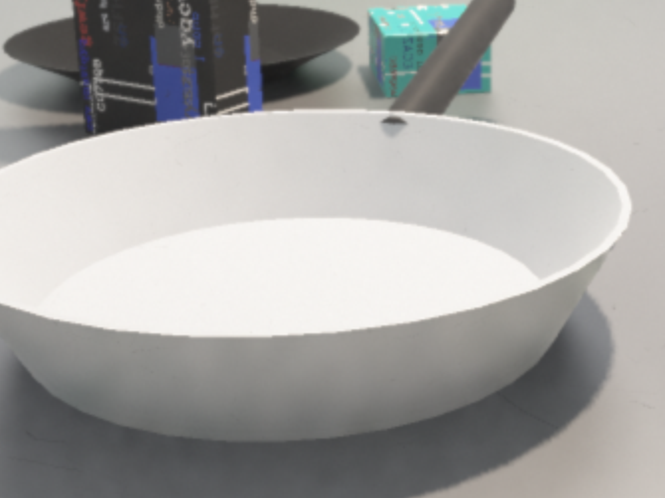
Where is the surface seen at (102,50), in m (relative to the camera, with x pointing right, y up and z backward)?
(-0.121, 0.105, -0.697)

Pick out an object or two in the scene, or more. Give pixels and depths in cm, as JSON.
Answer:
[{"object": "pan", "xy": [290, 258], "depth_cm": 52.3}]

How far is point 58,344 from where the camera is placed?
38.3 cm

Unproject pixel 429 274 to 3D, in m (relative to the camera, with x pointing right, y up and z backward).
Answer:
(0.037, -0.010, -0.501)

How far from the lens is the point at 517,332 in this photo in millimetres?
392

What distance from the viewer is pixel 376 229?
55.1cm

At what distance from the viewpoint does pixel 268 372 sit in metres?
0.367

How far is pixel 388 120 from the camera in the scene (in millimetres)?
567

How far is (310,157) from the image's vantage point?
0.572 meters

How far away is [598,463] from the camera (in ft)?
1.223

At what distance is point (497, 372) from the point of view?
40.5 cm
